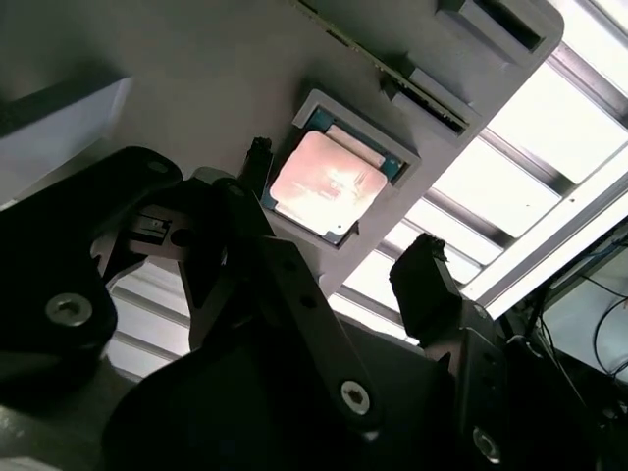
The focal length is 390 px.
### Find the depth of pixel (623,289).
Close to 113.0 centimetres.

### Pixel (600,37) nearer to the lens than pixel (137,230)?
No.

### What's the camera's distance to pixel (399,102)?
14.6 centimetres from the camera.

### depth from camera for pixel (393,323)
Close to 25.4 centimetres.

